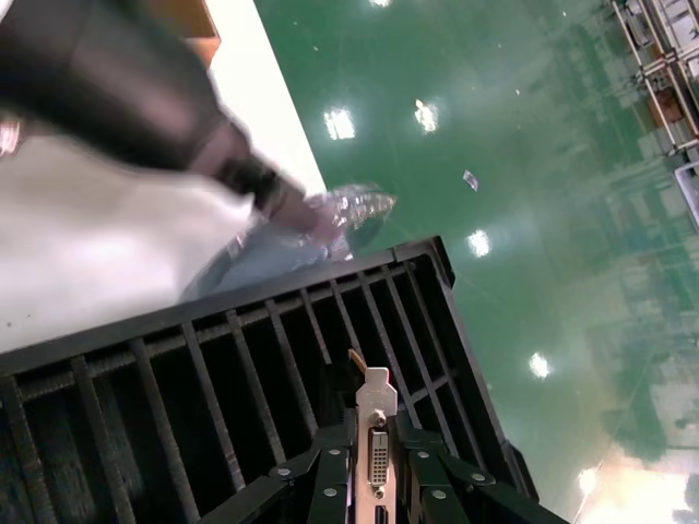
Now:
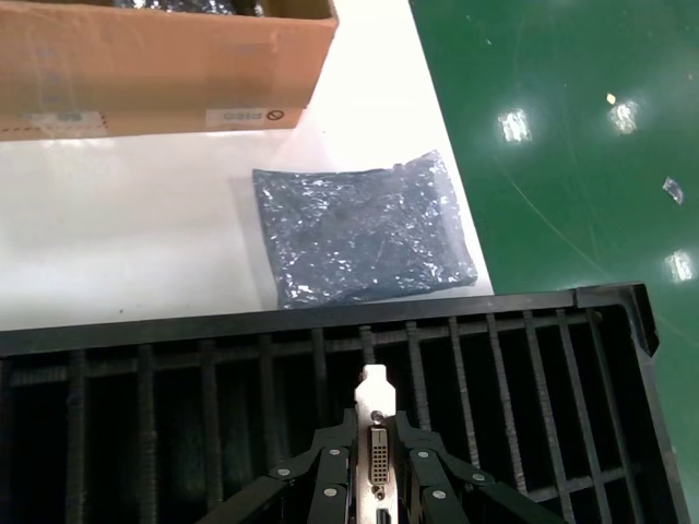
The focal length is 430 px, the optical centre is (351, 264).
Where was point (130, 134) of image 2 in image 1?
out of view
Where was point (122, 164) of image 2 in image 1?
out of view
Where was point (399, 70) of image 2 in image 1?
[257, 77]
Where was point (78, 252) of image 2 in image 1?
out of view
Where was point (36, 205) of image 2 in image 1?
out of view
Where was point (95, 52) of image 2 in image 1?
out of view
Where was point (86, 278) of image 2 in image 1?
out of view
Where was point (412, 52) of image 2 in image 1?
[267, 62]
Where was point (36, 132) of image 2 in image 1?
out of view
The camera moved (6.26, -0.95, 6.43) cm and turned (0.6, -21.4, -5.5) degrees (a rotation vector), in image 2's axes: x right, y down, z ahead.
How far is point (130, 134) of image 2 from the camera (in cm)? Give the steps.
In image 1: out of view, so can't triangulate
Depth: about 42.9 cm
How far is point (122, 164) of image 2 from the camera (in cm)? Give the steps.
In image 1: out of view, so can't triangulate
Depth: about 42.4 cm
